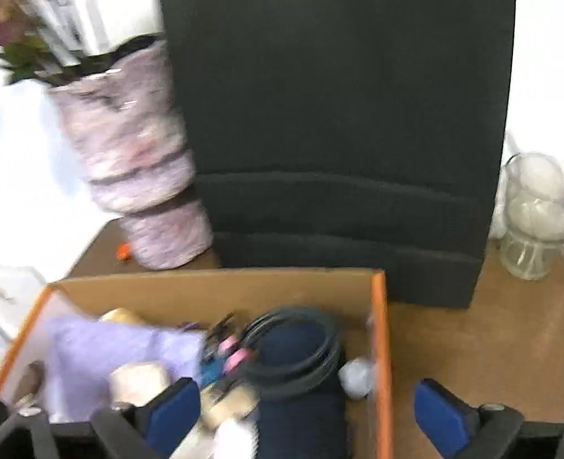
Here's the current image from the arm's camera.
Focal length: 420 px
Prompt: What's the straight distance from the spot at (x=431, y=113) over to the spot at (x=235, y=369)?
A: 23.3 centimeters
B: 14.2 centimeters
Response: A

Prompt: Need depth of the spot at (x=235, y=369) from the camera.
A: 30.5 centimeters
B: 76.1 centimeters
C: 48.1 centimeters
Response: A

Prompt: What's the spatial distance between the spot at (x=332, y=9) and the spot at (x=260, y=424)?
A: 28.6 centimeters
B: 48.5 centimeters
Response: A

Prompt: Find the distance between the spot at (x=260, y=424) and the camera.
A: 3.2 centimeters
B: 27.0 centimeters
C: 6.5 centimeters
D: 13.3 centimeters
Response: B

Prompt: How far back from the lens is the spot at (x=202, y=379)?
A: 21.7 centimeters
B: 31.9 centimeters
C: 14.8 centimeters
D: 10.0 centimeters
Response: B

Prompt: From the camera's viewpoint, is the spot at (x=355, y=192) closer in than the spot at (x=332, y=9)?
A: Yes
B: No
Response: B

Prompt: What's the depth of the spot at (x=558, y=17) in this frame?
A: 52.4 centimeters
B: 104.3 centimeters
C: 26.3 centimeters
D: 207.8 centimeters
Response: C

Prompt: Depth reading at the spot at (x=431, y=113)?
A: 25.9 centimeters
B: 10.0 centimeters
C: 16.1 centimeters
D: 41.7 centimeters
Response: A

